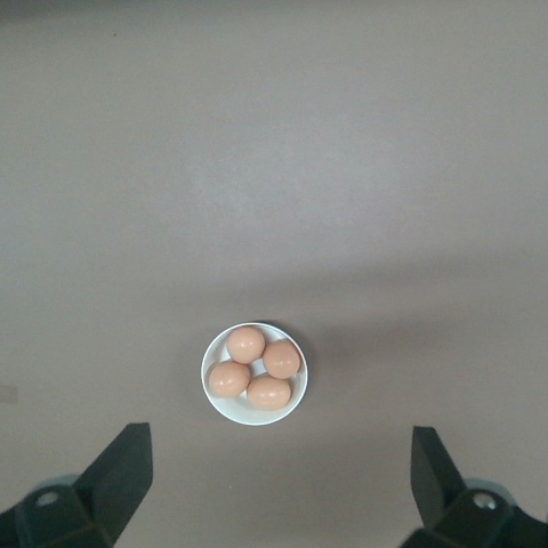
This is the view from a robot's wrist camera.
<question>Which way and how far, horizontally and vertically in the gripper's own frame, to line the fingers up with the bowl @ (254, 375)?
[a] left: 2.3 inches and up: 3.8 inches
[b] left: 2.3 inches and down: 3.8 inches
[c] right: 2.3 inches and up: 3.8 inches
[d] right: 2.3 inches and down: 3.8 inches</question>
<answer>b</answer>
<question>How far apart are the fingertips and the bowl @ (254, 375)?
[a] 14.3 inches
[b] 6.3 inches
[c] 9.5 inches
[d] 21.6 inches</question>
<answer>a</answer>
